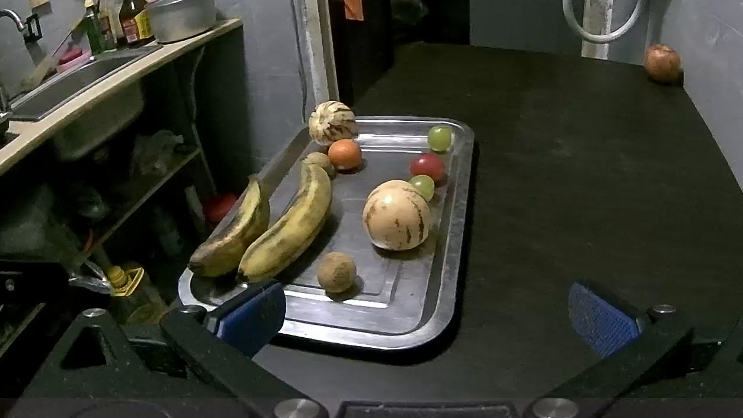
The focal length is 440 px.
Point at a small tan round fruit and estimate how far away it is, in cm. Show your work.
Position in the image: (338, 269)
Edge pixels: (317, 272), (356, 272)
Apparent size = 356 - 317 = 39 px
Real size ~ 2.8 cm
Distance from the camera = focal length * real size / apparent size = 440 * 2.8 / 39 = 31.6 cm
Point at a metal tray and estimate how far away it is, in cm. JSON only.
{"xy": [400, 304], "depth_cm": 29.9}
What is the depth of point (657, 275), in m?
0.309
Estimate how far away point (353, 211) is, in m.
0.391
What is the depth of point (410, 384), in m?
0.247
